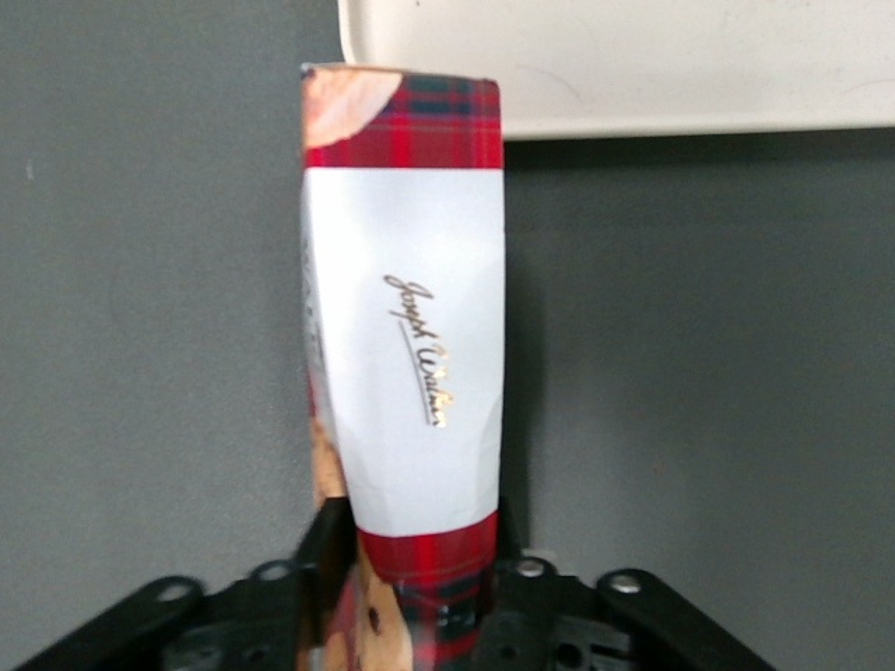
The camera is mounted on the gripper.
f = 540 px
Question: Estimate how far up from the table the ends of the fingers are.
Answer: 3.1 centimeters

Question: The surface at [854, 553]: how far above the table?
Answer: 0.0 centimeters

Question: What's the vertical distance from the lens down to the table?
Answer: 18.7 centimeters

